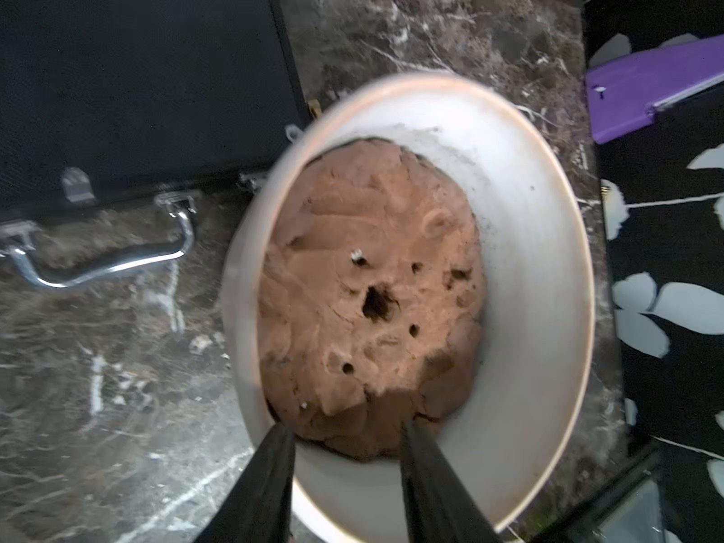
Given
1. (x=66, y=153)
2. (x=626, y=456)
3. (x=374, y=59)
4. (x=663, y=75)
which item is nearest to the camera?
(x=66, y=153)

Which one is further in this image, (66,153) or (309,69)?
(309,69)

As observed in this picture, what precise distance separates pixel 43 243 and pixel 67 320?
5.1 cm

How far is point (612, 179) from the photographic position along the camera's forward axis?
0.571 meters

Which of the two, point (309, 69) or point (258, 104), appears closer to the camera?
point (258, 104)

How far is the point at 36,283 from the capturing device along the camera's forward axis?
191 mm

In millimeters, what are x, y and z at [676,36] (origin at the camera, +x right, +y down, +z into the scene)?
(476, -334, 480)

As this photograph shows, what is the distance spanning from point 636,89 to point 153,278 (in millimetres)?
671

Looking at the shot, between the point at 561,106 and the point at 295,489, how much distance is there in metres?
0.579

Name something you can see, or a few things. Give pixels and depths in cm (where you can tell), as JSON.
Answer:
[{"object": "black case", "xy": [107, 94], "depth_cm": 16.5}, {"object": "brown mass", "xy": [371, 282]}]

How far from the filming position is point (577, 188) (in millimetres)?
487

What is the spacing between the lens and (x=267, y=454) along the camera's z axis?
7.8 centimetres

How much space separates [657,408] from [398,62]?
696mm

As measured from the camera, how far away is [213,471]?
243mm

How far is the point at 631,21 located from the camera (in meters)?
0.516

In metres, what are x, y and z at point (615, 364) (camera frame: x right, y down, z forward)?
(0.418, 0.144, 0.532)

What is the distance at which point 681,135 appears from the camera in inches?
19.39

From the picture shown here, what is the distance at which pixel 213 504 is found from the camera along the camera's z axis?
0.242 metres
